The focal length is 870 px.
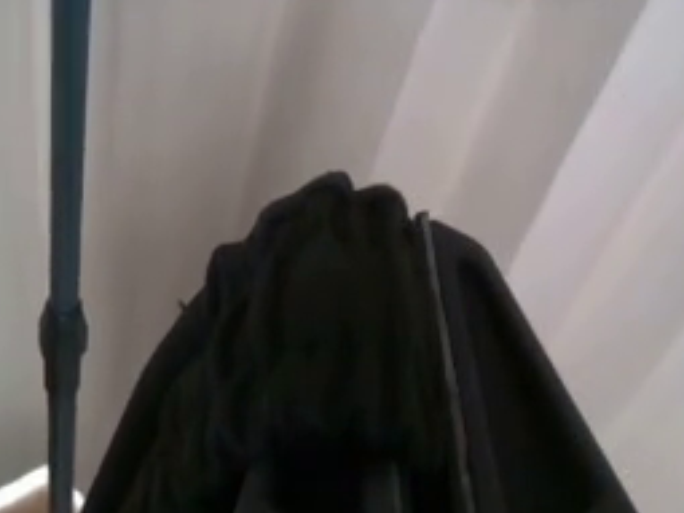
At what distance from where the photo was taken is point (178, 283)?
980mm

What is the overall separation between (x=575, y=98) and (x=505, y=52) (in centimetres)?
6.9

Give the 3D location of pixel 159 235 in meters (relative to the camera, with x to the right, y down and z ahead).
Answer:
(-0.192, -0.022, 0.920)

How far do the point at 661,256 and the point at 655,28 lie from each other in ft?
0.786

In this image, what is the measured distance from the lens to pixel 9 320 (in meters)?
1.085

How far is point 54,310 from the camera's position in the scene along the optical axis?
590 mm

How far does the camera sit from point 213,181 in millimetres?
875

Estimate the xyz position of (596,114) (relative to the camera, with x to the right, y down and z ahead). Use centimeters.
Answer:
(20.9, -11.7, 72.8)

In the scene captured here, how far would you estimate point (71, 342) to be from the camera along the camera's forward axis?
2.017 ft

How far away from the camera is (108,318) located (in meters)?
1.011

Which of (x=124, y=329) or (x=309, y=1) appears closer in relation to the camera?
(x=309, y=1)

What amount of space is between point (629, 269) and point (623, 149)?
0.143 m

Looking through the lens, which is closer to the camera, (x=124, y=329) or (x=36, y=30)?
(x=36, y=30)

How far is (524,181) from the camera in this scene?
0.790 m

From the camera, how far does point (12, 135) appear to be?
34.91 inches

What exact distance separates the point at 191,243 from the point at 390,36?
340 mm

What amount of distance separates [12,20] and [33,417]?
659 millimetres

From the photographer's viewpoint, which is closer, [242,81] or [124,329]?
[242,81]

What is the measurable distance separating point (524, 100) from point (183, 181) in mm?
342

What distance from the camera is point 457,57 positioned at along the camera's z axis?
0.722m

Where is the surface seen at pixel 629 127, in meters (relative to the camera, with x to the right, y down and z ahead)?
(0.237, -0.107, 0.733)
